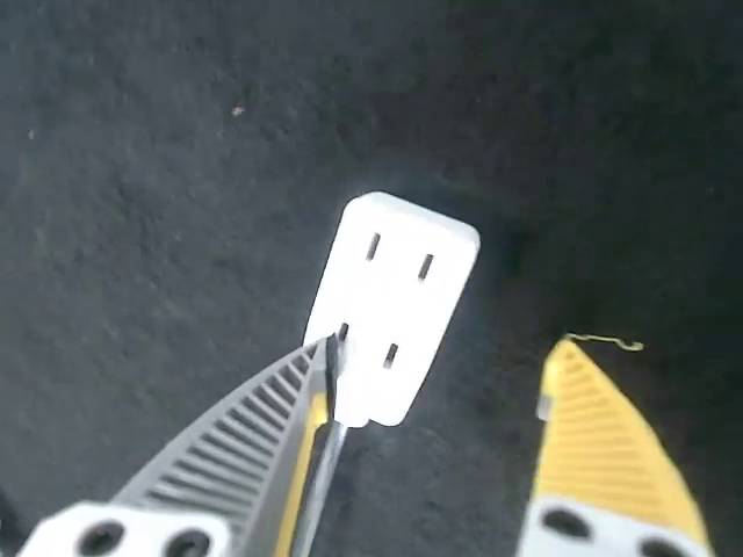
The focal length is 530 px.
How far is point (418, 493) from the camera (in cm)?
14.8
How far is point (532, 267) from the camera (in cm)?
13.2
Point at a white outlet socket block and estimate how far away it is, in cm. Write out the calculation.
Position in the image: (395, 296)
Opposite edges: (339, 421), (420, 206)
Size in the image = √((420 - 339)² + (421 - 206)²) = 230 px
True size ≈ 5.5 cm
Distance = focal length × true size / size in the image = 530 × 5.5 / 230 = 12.7 cm
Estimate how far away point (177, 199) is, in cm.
14.7
